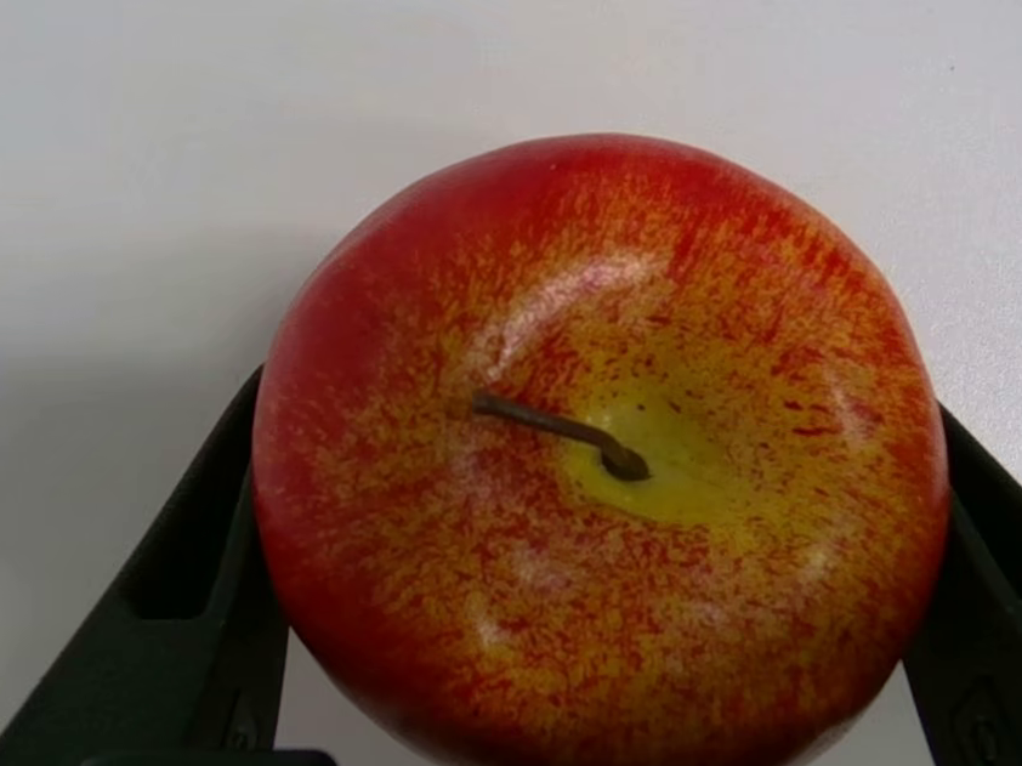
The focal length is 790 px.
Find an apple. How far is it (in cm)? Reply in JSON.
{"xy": [611, 630], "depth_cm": 6.8}
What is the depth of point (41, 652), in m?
0.139
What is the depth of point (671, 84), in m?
0.152
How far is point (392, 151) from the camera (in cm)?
15.2
